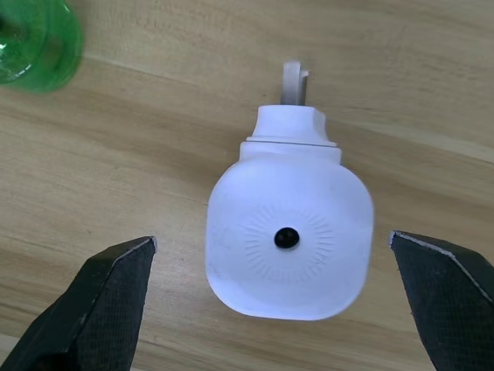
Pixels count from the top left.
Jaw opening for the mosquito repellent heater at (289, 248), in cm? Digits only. 4.9
